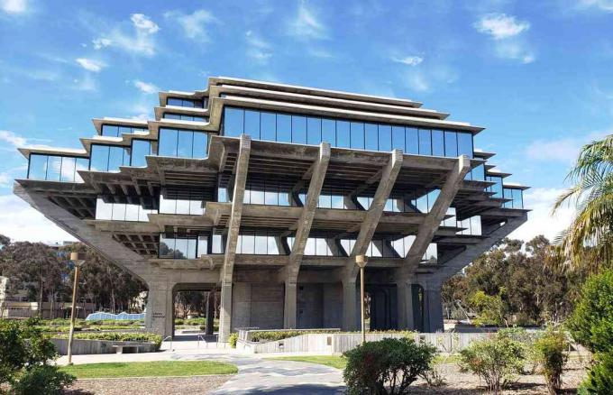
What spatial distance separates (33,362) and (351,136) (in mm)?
27800

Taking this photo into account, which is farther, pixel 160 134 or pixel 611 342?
pixel 160 134

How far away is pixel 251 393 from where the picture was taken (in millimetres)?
13391

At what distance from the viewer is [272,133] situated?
35.3 meters

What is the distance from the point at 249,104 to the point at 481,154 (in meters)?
25.4

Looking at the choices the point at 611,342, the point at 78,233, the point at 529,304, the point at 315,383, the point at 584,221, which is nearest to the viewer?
the point at 611,342

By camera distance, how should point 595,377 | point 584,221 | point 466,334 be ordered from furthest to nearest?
point 466,334 → point 584,221 → point 595,377

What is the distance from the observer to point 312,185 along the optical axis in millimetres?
35969

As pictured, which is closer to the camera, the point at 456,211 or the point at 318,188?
the point at 318,188

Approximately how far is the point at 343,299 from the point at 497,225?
19646 mm

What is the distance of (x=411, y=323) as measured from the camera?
45.1 m

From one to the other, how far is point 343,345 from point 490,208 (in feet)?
100

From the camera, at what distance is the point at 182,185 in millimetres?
41219

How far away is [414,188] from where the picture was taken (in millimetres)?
42844

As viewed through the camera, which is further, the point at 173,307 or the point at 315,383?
the point at 173,307

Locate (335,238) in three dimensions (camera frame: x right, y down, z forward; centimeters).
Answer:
(256, 358, 4347)

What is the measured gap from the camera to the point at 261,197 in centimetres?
3728

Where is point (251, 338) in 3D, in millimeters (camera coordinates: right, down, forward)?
(-3517, 9097, 32094)

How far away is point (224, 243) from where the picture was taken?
132ft

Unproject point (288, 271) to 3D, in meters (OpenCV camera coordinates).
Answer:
(-1.44, 6.11, 40.91)

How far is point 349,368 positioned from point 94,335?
25211 millimetres

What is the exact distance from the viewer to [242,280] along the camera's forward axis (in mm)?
45781

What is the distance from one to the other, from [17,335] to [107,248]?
33.9 meters
